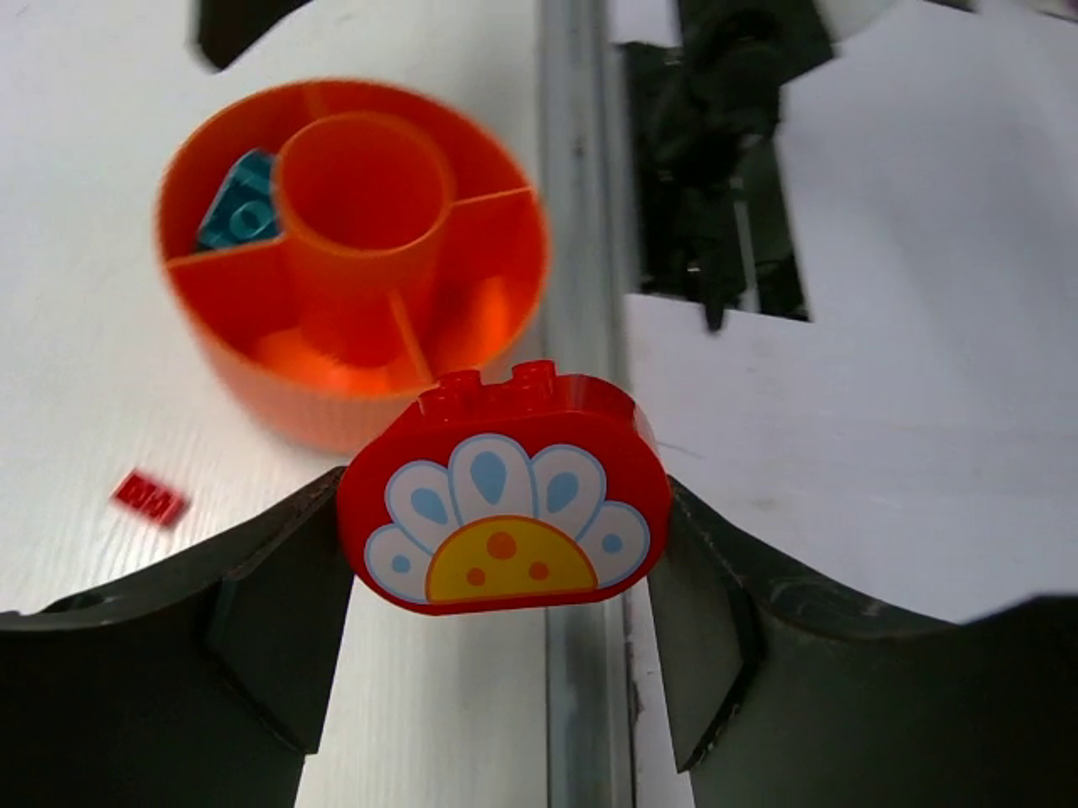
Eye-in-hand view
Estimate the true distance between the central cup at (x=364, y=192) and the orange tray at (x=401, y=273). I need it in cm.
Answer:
approx. 5.6 cm
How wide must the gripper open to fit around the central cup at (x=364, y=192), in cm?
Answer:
approx. 5.5 cm
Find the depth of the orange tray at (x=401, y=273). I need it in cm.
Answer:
approx. 24.3 cm
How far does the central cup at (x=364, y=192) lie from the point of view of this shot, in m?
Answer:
approx. 0.275 m
